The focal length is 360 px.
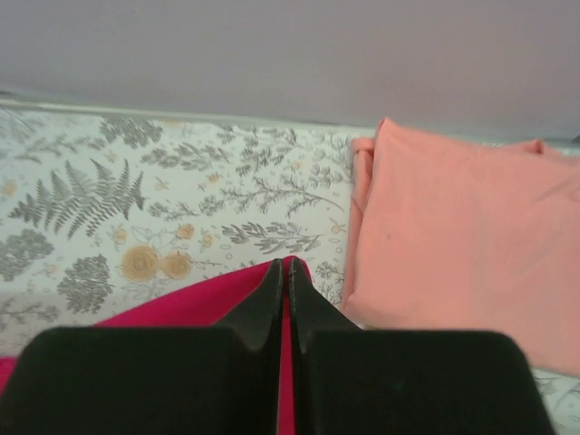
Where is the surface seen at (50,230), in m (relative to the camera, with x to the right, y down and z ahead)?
(-0.269, 0.010, 0.395)

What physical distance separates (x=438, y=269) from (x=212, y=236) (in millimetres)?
230

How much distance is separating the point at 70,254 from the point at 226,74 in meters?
0.260

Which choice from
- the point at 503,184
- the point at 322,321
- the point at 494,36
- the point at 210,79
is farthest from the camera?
the point at 210,79

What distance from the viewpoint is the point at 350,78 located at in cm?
37.5

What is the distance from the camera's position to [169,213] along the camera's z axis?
1.304ft

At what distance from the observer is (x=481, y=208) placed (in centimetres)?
34.3

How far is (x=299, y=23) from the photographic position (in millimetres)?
320

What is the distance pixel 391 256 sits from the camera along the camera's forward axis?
32.4cm

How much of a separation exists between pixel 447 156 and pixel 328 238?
0.486ft

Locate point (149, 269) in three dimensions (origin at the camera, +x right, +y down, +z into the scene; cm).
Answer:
(-14.9, 5.1, 37.6)

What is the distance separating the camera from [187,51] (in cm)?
36.5

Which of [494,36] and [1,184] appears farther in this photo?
[1,184]

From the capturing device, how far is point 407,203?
0.340m

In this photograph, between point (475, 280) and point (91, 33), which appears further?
point (91, 33)

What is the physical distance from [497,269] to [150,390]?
0.361 m

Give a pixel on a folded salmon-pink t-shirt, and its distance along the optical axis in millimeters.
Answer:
(463, 236), 334 millimeters

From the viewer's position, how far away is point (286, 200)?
39.9 cm
